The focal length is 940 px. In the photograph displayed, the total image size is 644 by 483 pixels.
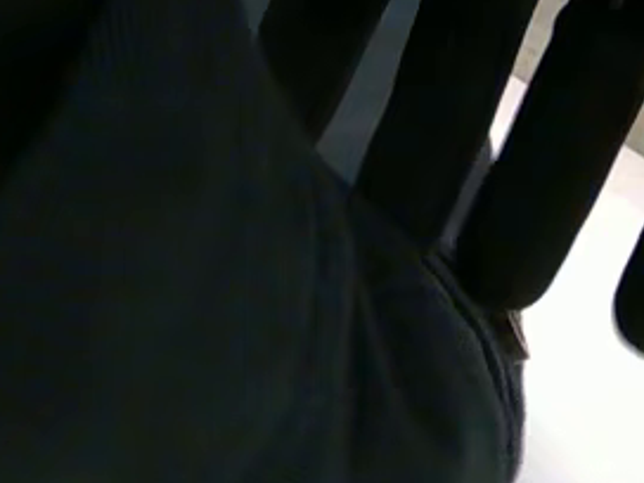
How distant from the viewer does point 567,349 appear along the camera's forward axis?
302 mm

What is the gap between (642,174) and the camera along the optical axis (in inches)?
24.45

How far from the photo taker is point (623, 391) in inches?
11.47

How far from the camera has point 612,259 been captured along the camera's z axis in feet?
1.333

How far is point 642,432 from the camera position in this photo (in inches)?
10.69
